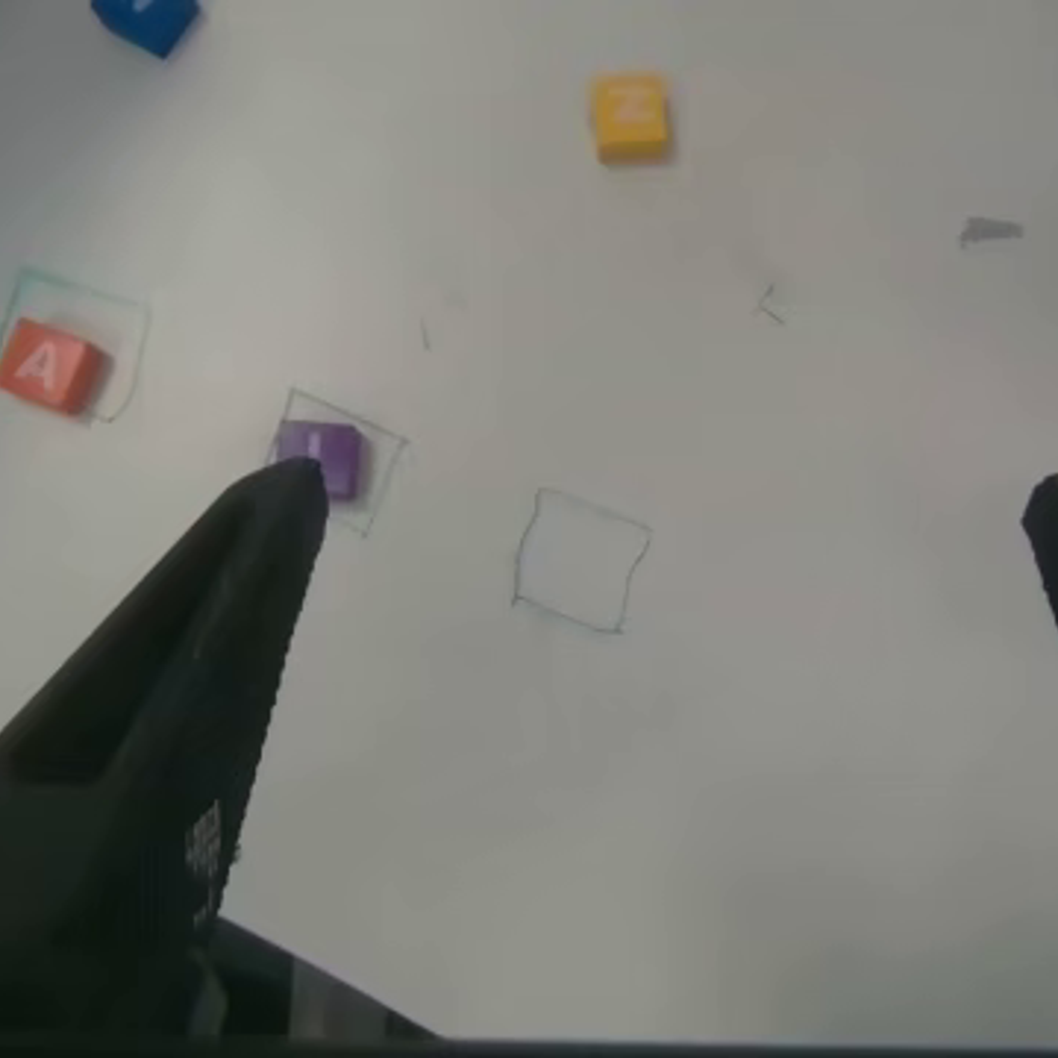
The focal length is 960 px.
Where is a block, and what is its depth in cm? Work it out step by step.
Pixel: (630, 92)
Opposite edges: (626, 73), (635, 161)
Span in the image = sqrt((635 - 626)**2 + (161 - 73)**2) = 88 px
Physical span ~ 3.6 cm
Depth = focal length * physical span / span in the image = 960 * 3.6 / 88 = 39.3 cm
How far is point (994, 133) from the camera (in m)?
0.427
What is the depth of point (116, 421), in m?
0.391
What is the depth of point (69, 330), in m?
0.393
